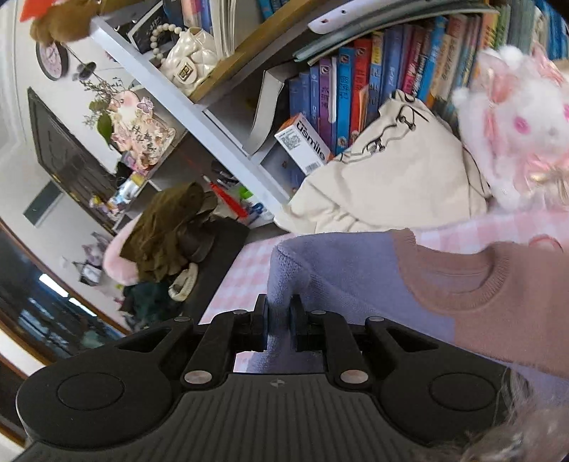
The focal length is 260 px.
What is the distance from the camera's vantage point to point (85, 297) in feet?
6.473

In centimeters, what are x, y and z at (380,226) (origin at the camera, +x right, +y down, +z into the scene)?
(14.6, -1.4, 34.7)

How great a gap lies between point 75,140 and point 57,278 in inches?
54.83

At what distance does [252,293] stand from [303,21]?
19.16 inches

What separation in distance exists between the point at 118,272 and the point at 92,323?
2367 mm

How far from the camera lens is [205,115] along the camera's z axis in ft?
1.401

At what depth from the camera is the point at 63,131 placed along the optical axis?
1145mm

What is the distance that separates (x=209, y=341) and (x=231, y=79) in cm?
51.5

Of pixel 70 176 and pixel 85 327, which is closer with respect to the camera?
pixel 70 176

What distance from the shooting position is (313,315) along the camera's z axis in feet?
0.318

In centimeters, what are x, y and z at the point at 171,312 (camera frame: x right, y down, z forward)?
(-25.9, 19.0, 61.2)

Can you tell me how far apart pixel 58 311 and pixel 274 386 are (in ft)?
10.146

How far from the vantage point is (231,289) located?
561 mm

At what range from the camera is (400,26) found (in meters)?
0.238

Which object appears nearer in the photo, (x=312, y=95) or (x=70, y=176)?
(x=312, y=95)

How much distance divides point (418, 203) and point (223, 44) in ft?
1.025

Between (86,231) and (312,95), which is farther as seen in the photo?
(86,231)

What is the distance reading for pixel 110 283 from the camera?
214.3 cm

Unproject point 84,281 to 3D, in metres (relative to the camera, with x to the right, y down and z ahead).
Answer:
(-1.769, 0.421, 1.977)

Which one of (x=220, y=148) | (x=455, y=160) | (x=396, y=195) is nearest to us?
(x=455, y=160)

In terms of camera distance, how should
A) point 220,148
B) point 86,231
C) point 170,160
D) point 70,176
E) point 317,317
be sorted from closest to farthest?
point 317,317 → point 220,148 → point 170,160 → point 70,176 → point 86,231

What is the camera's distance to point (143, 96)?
42.6cm

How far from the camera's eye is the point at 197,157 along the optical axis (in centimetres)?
86.5
